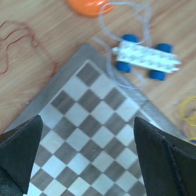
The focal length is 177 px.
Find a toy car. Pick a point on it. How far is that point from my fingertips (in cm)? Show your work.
Where the fingertips would meet: pixel (87, 120), depth ~ 14.9 cm
Toy car: pixel (147, 57), depth ~ 29.2 cm
Ahead = object depth - fingertip depth = 29.2 - 14.9 = 14.3 cm
Right of the fingertips ~ 9.8 cm
Down from the fingertips ~ -8.7 cm
Distance = sqrt(ahead**2 + right**2 + down**2) = sqrt(14.3**2 + 9.8**2 + (-8.7)**2) = 19.4 cm
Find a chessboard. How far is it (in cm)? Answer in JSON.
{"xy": [92, 102], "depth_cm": 29.4}
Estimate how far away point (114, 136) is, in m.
0.303
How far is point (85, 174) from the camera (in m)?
0.304
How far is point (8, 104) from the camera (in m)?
0.305
